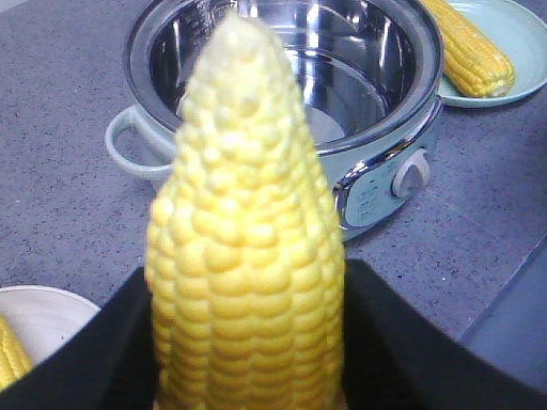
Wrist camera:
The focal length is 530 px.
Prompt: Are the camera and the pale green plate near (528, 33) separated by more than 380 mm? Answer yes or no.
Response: Yes.

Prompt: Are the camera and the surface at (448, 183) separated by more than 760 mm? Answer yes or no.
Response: No.

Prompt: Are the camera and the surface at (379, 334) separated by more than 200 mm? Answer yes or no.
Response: No.

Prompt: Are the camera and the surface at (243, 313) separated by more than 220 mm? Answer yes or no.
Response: No.

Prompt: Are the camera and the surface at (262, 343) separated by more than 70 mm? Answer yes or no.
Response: Yes.

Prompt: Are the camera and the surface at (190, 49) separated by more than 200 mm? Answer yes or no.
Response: Yes.

